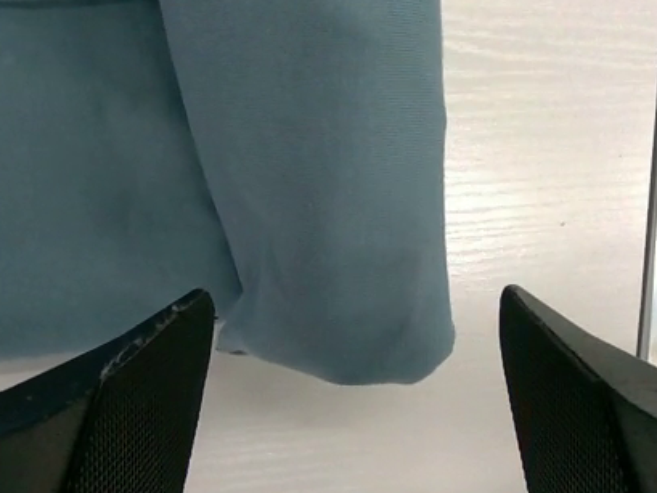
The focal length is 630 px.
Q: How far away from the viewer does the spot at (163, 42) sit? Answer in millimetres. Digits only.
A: 188
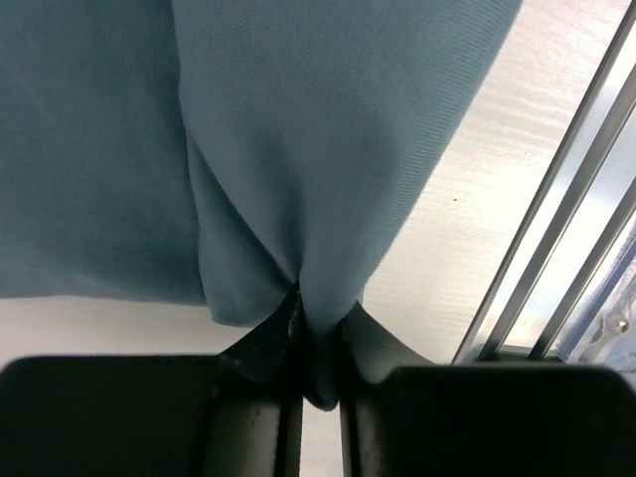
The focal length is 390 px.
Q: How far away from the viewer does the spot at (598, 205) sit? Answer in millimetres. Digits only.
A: 172
